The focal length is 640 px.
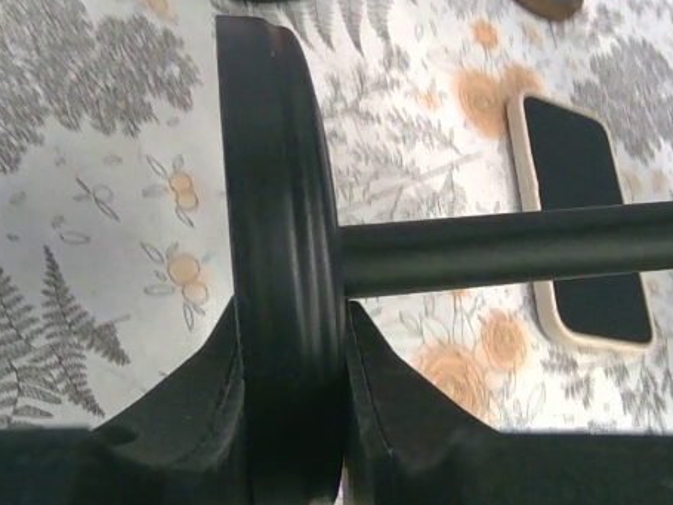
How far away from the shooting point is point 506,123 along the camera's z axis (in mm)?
371

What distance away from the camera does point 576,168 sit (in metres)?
0.367

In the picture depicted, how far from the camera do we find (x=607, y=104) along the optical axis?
43.3cm

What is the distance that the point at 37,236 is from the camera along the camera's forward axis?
0.717 ft

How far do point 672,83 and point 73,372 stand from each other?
1.558 ft

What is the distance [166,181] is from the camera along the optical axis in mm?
250

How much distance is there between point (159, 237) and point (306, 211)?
15.6 cm

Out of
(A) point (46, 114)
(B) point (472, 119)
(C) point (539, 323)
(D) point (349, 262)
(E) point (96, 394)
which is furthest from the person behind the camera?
(B) point (472, 119)

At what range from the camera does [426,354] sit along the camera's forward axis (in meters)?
0.283

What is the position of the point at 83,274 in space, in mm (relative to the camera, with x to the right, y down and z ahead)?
(-89, 8, 222)

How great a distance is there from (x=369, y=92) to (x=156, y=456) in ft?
0.923

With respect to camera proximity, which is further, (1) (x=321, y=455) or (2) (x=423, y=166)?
(2) (x=423, y=166)

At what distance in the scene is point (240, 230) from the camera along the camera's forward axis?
0.314 ft

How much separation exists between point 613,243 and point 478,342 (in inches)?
5.95

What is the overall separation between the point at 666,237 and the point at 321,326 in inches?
4.05

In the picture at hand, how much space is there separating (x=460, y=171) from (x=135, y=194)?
17.2cm

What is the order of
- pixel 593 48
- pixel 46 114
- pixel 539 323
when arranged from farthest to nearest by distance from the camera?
pixel 593 48 > pixel 539 323 > pixel 46 114

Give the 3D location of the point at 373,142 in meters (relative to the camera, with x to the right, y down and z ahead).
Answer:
(0.018, -0.054, 0.313)

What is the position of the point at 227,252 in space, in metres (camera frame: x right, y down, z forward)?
(-0.044, 0.000, 0.252)

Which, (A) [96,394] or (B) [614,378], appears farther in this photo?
(B) [614,378]

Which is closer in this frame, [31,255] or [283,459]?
[283,459]

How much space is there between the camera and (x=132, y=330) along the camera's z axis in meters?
0.223

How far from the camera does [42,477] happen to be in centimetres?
3.4
